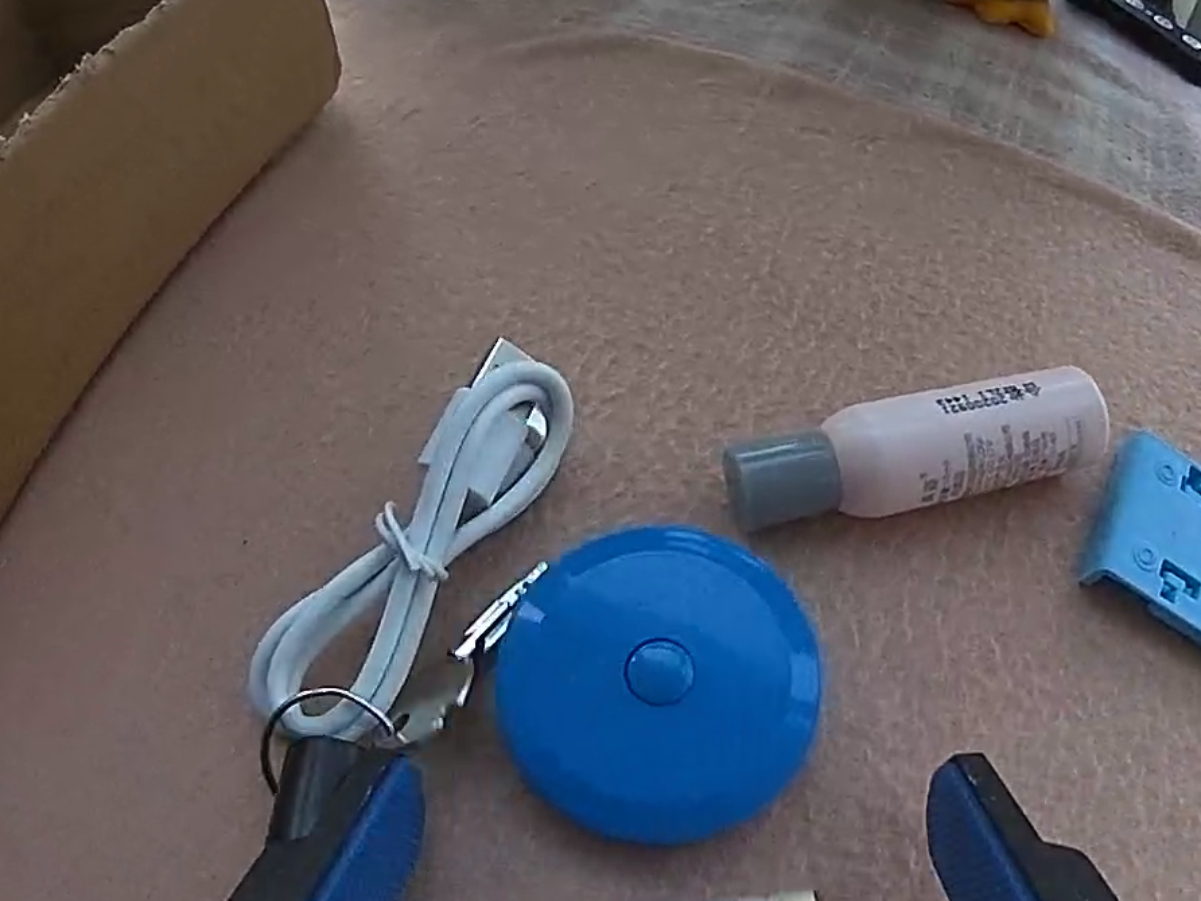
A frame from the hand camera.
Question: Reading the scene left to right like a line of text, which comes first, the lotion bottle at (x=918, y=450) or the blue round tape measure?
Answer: The blue round tape measure

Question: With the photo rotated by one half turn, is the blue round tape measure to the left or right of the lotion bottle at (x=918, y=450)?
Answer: Right

